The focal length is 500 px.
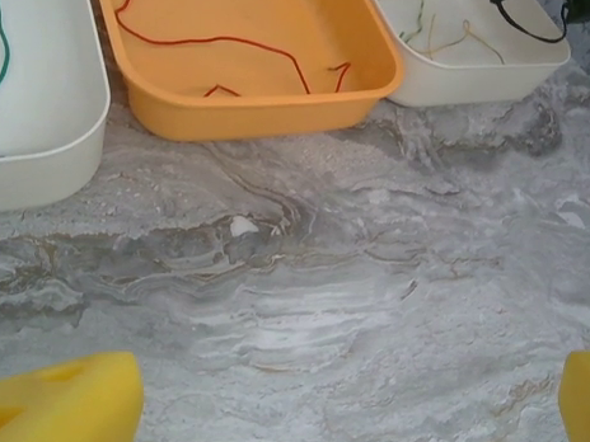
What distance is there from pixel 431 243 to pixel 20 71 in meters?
0.369

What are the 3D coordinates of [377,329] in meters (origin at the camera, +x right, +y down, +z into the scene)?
(0.064, 0.085, 0.390)

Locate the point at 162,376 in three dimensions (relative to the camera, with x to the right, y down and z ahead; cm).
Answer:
(-8.4, 9.9, 33.2)

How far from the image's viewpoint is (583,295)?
0.468 m

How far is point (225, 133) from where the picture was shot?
16.25 inches

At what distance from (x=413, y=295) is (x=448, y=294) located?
0.034m

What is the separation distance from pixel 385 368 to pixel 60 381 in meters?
0.323

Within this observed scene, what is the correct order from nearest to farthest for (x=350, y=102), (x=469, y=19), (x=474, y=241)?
(x=350, y=102), (x=474, y=241), (x=469, y=19)

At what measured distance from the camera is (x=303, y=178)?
0.441 metres

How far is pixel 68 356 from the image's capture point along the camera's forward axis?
12.75 inches

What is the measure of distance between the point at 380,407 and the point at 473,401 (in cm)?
8.0

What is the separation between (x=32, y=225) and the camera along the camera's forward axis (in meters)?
0.356

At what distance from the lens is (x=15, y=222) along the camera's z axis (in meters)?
0.354

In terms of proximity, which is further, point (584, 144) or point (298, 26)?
point (584, 144)

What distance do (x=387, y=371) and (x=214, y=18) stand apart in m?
0.373

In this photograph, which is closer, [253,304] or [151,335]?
[151,335]

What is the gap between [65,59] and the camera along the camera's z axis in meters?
0.420

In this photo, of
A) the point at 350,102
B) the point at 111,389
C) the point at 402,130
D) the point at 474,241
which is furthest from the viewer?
the point at 402,130

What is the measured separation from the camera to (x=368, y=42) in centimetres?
47.4

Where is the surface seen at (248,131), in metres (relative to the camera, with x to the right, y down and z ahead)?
(-0.038, -0.075, 0.419)

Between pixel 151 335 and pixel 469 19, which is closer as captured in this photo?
pixel 151 335

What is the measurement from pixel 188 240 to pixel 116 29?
162mm

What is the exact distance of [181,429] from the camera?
0.321m
